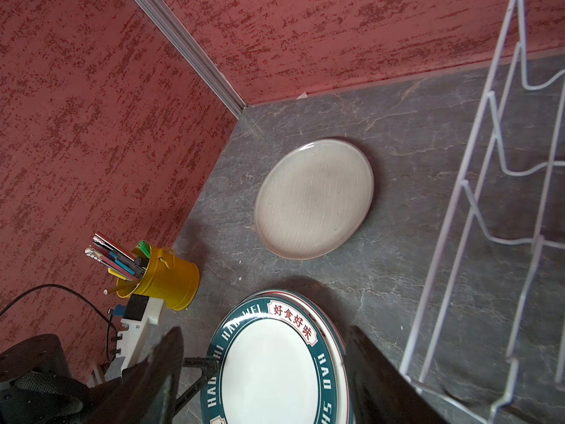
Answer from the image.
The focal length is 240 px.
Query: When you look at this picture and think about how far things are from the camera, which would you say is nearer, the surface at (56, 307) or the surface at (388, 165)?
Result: the surface at (388, 165)
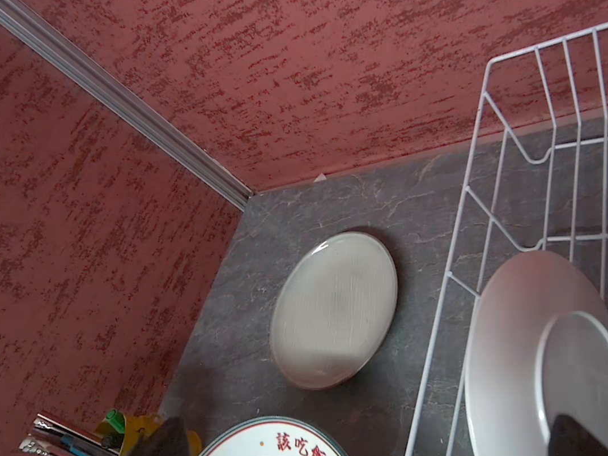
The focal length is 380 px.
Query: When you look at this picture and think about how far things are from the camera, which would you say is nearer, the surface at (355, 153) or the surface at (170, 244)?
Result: the surface at (355, 153)
